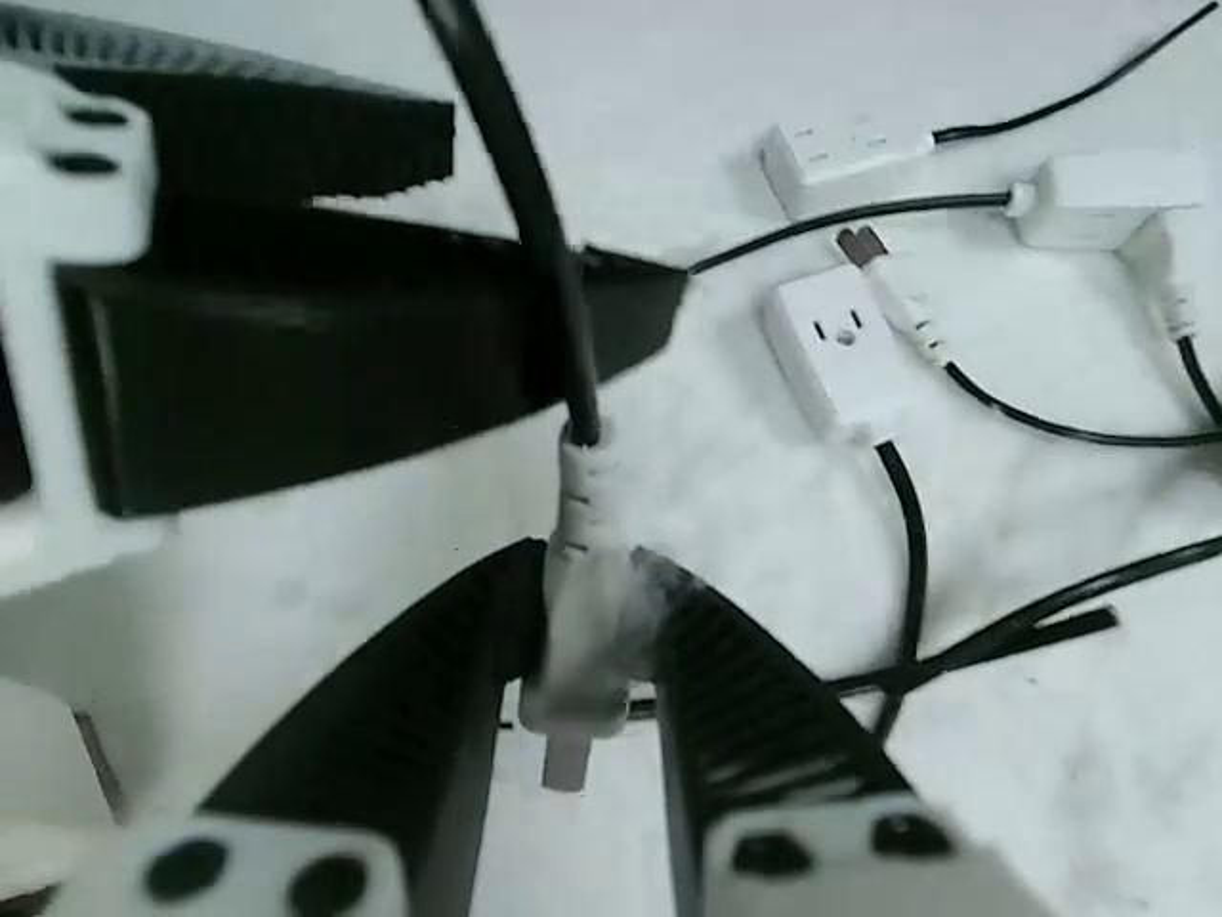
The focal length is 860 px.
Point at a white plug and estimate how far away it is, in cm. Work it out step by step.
Pixel: (825, 325)
Endpoints: (801, 279), (883, 443)
Span in pixels = √((883 − 801)² + (443 − 279)²) = 183 px
Physical span ≈ 5.6 cm
Distance from the camera = focal length × physical span ÷ span in pixels = 860 × 5.6 ÷ 183 = 26.3 cm
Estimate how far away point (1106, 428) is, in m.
0.26
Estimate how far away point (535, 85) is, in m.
0.33
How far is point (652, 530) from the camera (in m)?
0.25
